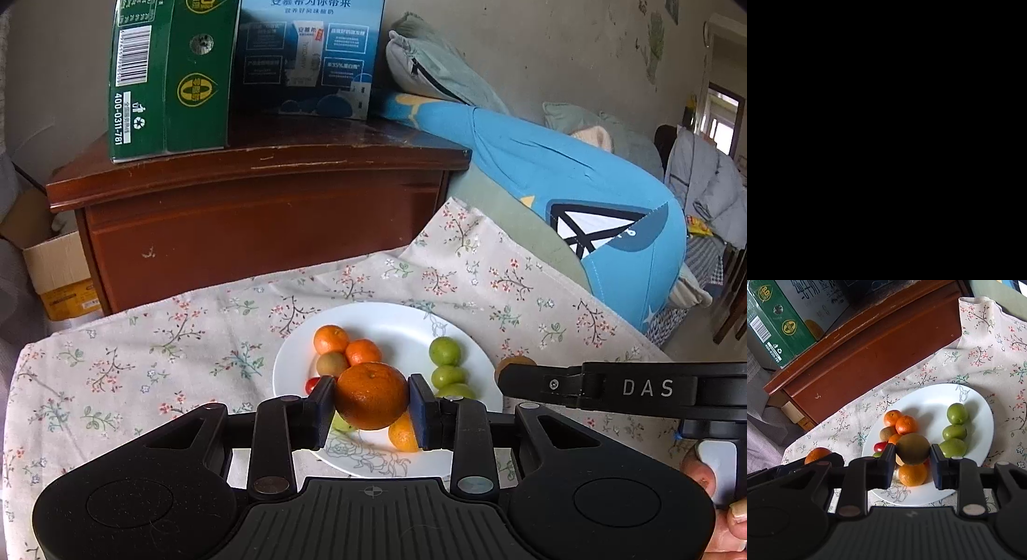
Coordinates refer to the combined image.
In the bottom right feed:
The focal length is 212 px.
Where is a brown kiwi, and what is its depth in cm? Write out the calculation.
Pixel: (913, 449)
Edge pixels: (909, 433), (918, 464)
Span in pixels = sqrt((918 - 909)^2 + (464 - 433)^2) = 32 px
Physical span: about 2.2 cm
Distance = focal length * physical span / span in pixels = 212 * 2.2 / 32 = 14.6 cm
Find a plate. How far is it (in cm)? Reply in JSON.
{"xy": [982, 407], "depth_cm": 27.9}
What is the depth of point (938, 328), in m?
0.403
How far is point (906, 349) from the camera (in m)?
0.420
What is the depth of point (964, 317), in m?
0.359
